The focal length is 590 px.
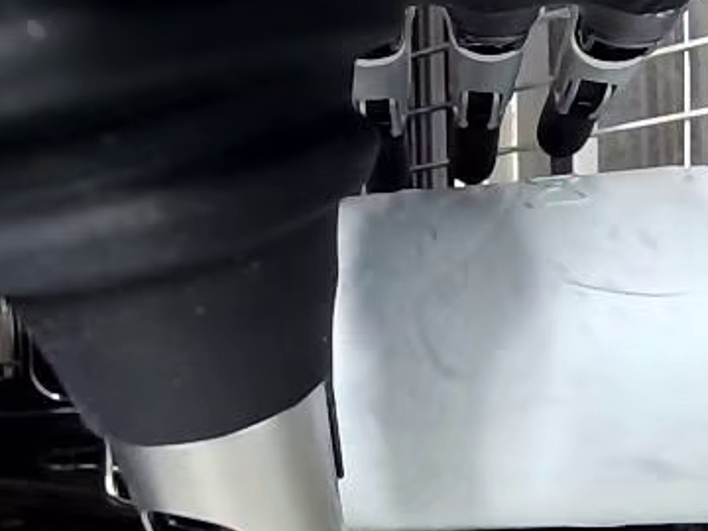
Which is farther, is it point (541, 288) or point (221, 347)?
point (541, 288)

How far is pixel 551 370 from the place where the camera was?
118 mm

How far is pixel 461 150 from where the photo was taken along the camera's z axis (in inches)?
6.47

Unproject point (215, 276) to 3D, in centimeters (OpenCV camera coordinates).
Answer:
(-1.3, 0.1, 5.9)

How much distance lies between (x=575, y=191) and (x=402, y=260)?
3.8 cm

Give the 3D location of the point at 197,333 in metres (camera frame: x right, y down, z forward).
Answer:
(-0.016, 0.007, 0.061)

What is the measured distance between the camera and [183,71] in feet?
0.17

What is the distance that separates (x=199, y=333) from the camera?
0.201 ft

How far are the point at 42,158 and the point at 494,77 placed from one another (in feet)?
0.36

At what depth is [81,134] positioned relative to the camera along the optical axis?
5.1 centimetres

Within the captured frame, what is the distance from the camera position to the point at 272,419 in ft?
0.22

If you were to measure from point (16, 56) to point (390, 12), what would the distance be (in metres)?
0.04

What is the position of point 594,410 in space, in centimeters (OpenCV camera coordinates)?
(4.9, 2.9, 11.6)

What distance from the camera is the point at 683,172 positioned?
123 mm

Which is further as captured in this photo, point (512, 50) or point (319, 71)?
point (512, 50)

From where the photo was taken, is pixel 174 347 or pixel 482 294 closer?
pixel 174 347

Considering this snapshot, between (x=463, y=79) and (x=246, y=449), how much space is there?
0.10 meters

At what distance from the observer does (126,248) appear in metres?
0.06

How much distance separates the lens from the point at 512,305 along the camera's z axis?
11.9 centimetres

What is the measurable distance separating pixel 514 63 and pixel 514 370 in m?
0.07
